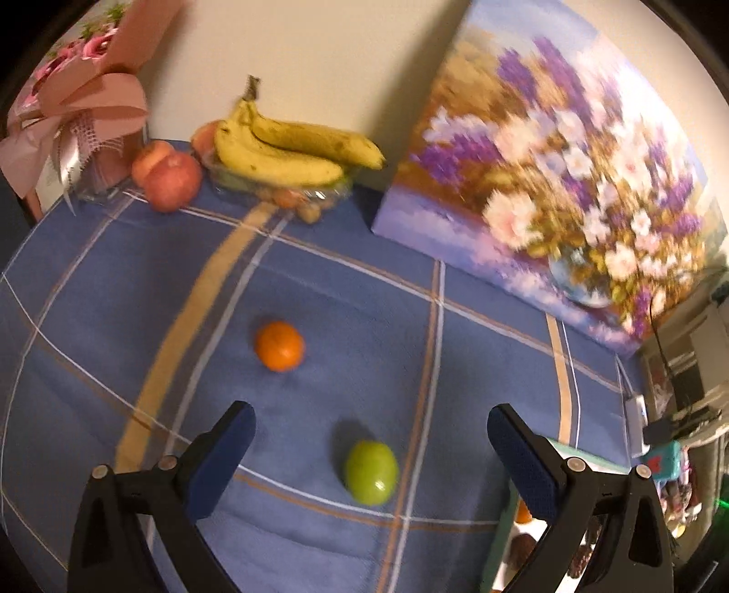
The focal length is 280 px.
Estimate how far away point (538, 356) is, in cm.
31.9
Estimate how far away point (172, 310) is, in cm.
21.2
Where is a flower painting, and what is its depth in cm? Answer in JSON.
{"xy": [547, 174], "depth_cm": 23.9}
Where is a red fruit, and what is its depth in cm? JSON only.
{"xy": [173, 182], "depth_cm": 23.1}
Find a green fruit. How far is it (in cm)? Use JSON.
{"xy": [370, 468], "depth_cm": 17.5}
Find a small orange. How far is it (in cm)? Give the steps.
Position in the image: (279, 345)
Edges: (266, 325), (294, 368)
Size in the image = √((294 - 266)² + (368 - 325)²) = 51 px
Actual size ≈ 4.0 cm
Depth = focal length · actual size / size in the image = 280 · 4.0 / 51 = 22.0 cm
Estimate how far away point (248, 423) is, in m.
0.098
